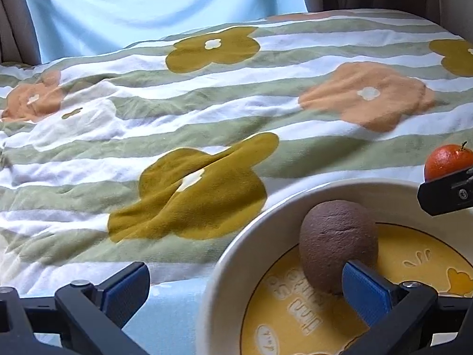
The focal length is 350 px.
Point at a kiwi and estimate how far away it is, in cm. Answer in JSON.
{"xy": [338, 245], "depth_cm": 19.0}
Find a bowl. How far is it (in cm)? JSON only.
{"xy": [223, 284], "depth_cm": 19.3}
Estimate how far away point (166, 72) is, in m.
0.872
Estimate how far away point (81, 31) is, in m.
1.252
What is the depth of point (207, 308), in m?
0.180
